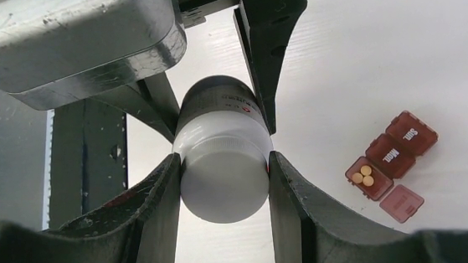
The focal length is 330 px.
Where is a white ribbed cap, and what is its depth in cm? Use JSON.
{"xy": [224, 180], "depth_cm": 13.7}
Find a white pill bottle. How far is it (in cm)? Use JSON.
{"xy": [223, 144], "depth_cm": 13.7}
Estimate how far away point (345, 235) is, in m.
0.063
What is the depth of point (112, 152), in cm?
42.6
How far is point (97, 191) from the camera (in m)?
0.420
